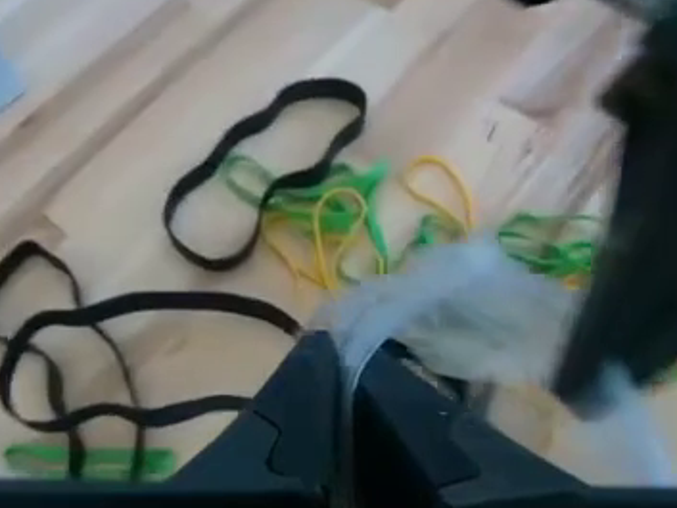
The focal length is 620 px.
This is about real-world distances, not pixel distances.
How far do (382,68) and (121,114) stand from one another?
0.165 metres

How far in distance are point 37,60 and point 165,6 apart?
95 mm

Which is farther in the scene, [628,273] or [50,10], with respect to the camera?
[50,10]

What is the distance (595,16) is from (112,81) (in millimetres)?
310

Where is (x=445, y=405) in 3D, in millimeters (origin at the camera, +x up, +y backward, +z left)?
(-19, -78, -13)

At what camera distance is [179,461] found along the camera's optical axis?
0.278 meters

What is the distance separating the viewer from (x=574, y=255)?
13.02 inches

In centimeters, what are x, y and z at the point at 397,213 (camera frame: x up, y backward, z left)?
(2.2, -34.3, -3.1)

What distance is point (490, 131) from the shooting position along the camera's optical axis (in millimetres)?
371

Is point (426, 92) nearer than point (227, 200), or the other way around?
point (227, 200)

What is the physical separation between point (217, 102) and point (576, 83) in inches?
8.47

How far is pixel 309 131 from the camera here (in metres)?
0.368

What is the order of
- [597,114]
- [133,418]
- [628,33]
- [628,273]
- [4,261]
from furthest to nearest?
[628,33] > [597,114] > [4,261] > [133,418] > [628,273]

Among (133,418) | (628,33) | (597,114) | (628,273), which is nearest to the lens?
(628,273)

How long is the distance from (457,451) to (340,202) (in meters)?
0.279

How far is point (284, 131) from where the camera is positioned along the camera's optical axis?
0.368 metres

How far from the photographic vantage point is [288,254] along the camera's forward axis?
12.91 inches

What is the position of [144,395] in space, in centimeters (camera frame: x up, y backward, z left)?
(-6.9, -29.1, 9.4)

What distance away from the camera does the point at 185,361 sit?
0.985 feet

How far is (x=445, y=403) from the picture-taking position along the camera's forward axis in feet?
0.256

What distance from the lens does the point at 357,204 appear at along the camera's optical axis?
0.340 metres

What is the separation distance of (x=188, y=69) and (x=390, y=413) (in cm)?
35.8

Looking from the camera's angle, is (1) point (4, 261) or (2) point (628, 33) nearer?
(1) point (4, 261)
